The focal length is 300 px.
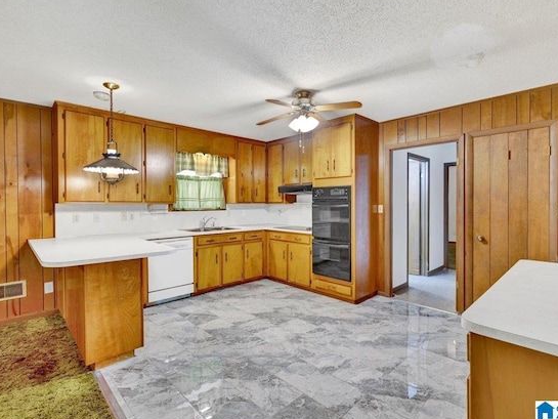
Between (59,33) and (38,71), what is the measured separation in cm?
81

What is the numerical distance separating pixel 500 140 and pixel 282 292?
3194mm

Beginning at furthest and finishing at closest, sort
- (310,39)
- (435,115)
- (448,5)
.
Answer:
(435,115)
(310,39)
(448,5)

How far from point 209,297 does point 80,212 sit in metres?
1.96

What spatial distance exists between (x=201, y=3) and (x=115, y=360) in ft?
8.80

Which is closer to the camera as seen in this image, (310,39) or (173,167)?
(310,39)

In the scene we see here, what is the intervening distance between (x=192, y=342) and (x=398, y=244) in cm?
308

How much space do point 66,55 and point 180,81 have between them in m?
0.86

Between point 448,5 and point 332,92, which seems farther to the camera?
point 332,92

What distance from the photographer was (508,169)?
3.17 meters

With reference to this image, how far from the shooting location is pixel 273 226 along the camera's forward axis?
539 centimetres

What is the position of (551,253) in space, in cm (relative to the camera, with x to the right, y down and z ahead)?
(258, 42, 293)

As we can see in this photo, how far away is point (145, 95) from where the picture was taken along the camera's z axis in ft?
10.1

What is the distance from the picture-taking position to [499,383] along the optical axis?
1043 millimetres

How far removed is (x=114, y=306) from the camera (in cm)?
245

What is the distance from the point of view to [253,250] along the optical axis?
491cm

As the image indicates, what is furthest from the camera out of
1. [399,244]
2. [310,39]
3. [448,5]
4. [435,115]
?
[399,244]

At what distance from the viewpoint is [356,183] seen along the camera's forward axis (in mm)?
3838

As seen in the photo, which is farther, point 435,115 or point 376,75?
point 435,115

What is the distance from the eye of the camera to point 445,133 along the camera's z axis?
357 centimetres

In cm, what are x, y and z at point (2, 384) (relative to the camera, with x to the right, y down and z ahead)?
(-202, 128, 218)

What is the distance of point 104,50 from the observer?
2.16 meters

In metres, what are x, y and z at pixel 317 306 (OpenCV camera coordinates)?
(0.48, 1.21, 3.79)
